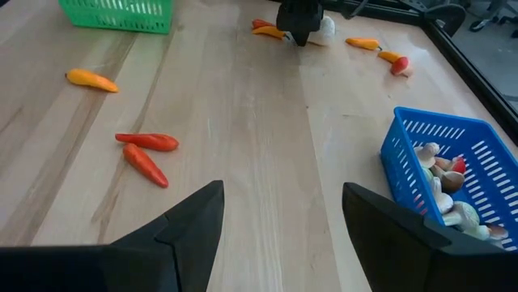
Which way to the blue basket at (453, 175) from the tool tip, left or right?
The answer is right.

how far in front of the tool tip is the blue basket at (453, 175), along the approach
Use inches.
Close to 5.7 inches.

